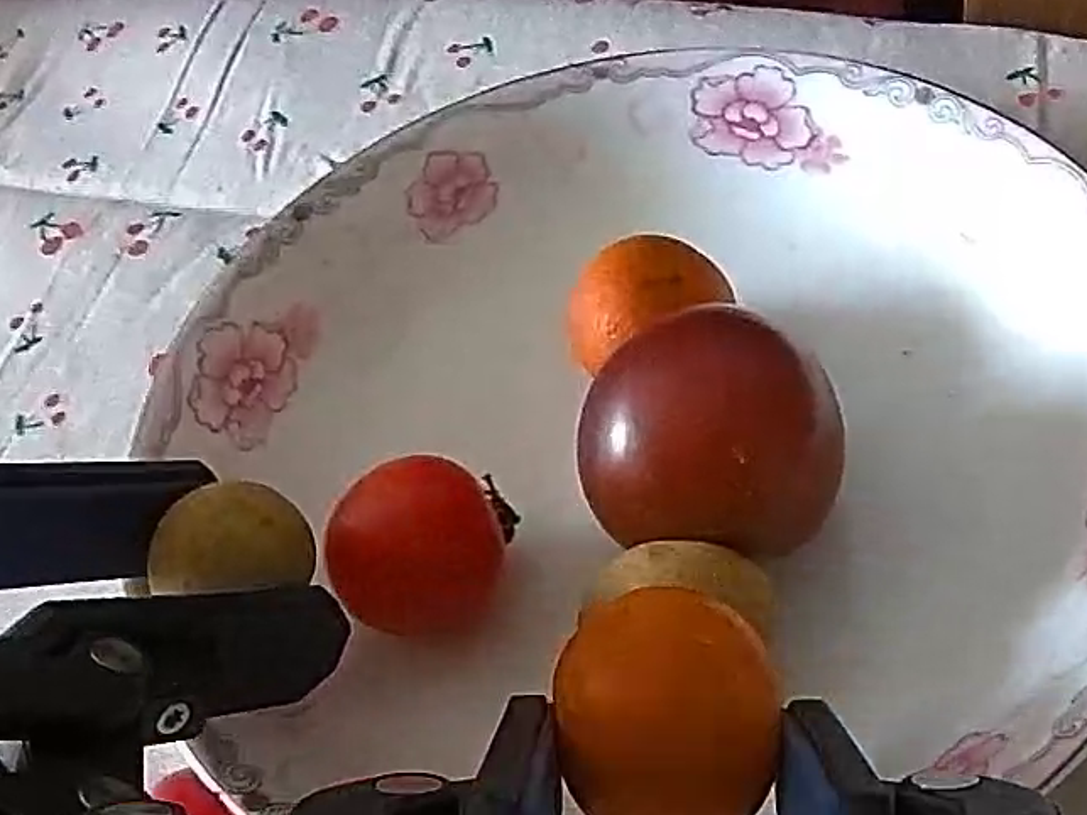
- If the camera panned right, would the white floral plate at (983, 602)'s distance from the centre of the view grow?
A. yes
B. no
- B
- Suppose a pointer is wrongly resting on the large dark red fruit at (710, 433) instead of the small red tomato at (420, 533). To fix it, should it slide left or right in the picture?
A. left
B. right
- A
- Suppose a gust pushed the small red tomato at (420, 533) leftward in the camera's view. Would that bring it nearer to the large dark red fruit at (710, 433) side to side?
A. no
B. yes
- A
